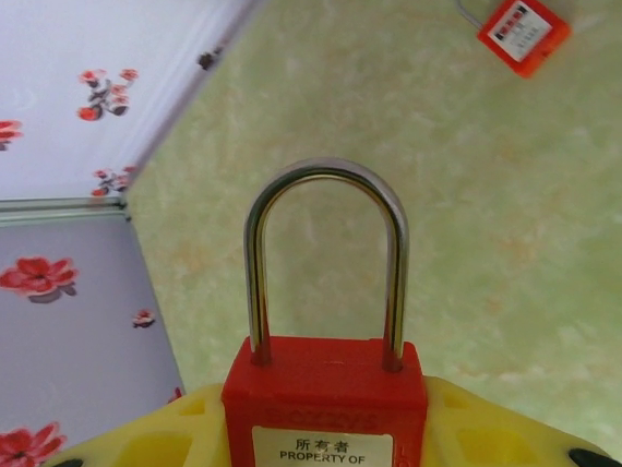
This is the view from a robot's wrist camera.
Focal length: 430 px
Along the camera's viewing axis, the spot at (260, 30) is forty-nine centimetres out.
The straight-line distance between the spot at (58, 2) and the spot at (527, 434) is fifty-three centimetres.
In the comparison between the spot at (527, 434) and the spot at (0, 462), the closer to the camera is the spot at (527, 434).
The spot at (586, 148) sits twenty-eight centimetres from the camera.
Straight-line distance, the spot at (47, 210) to the spot at (217, 278): thirty-nine centimetres.
In camera coordinates, the spot at (217, 278) has a depth of sixty centimetres.
Relative to the camera, the spot at (47, 210) sits at a depth of seventy-six centimetres.
In camera coordinates, the spot at (58, 2) has a depth of forty-three centimetres.
